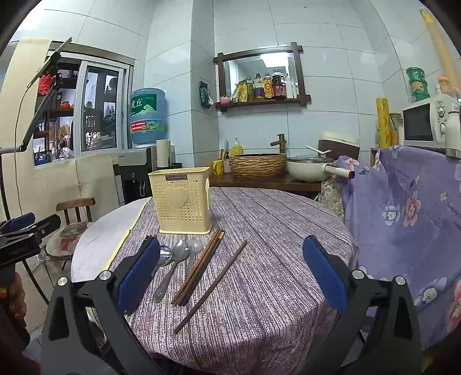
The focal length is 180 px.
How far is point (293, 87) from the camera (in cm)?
111.7
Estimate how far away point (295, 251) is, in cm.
31.4
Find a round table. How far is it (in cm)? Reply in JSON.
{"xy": [274, 231], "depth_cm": 40.9}
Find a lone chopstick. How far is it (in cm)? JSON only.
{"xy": [212, 286], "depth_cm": 24.0}
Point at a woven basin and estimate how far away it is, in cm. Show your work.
Position in the image: (258, 164)
Endpoints: (257, 154), (258, 177)
Size in pixels = √((258 - 257)² + (177 - 154)²) = 23 px
True size ≈ 13.5 cm
Depth = focal length · true size / size in pixels = 180 · 13.5 / 23 = 105.7 cm
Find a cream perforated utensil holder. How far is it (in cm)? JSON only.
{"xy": [182, 199], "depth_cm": 39.5}
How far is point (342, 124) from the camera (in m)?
1.10
